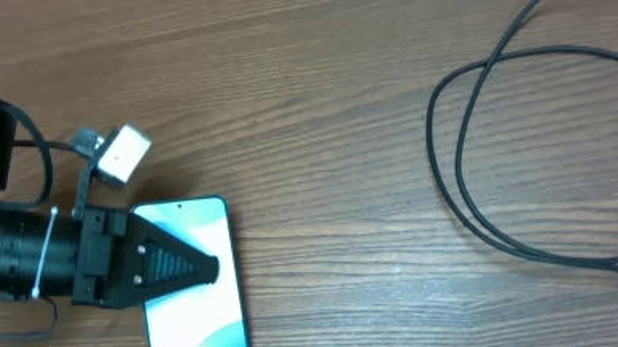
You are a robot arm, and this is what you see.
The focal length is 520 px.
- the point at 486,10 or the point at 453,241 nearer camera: The point at 453,241
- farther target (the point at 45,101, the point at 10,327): The point at 45,101
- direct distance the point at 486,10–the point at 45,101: 44 cm
